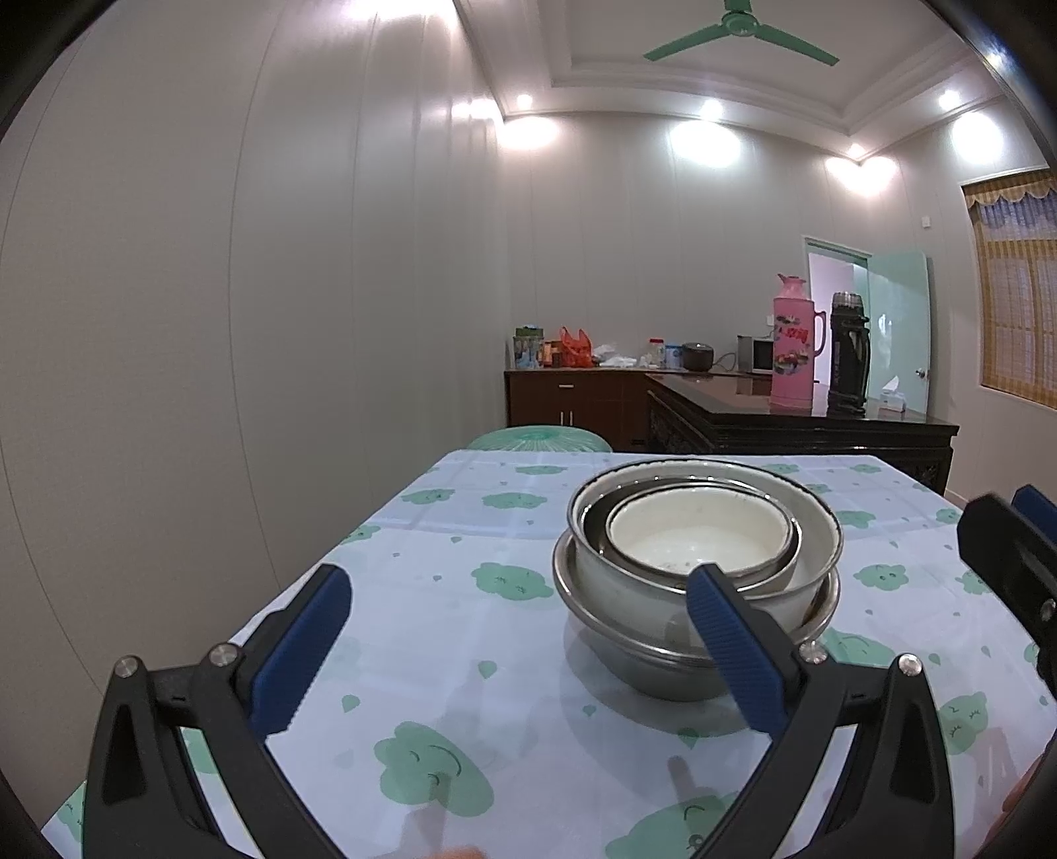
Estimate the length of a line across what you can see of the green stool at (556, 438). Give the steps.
True size: about 43.9 cm
Edges: (477, 437), (602, 439)
Size in pixels = sqrt((602 - 477)^2 + (439 - 437)^2) = 125 px
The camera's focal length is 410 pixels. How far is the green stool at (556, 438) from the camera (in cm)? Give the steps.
Distance = focal length * true size / size in pixels = 410 * 43.9 / 125 = 144.0 cm
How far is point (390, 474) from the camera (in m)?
1.049
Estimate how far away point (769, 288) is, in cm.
255.2
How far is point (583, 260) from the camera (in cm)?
273.9
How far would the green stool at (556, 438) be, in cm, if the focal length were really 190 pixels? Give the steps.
Distance = focal length * true size / size in pixels = 190 * 43.9 / 125 = 66.7 cm
